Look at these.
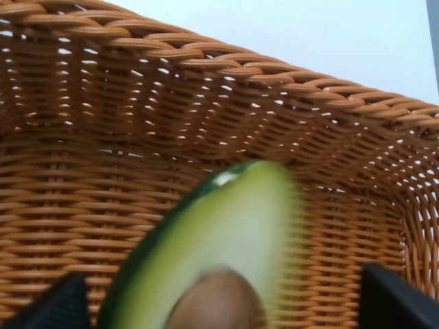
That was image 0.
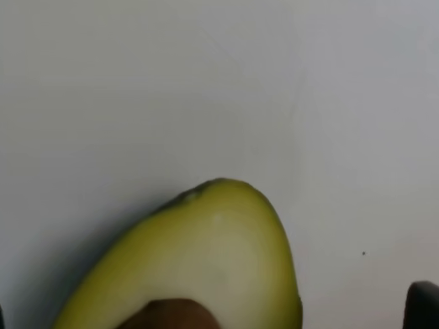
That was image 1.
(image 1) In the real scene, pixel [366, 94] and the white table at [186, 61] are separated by 53 mm, point to point.
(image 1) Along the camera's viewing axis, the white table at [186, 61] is 134 mm out.
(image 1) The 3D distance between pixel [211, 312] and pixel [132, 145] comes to 50 mm.
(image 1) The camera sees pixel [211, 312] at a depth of 117 mm.
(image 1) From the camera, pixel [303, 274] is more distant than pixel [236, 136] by 23 mm.
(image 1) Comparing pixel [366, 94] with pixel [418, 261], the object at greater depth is pixel [418, 261].
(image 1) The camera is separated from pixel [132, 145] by 139 mm.
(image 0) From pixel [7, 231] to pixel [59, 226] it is 20 mm.
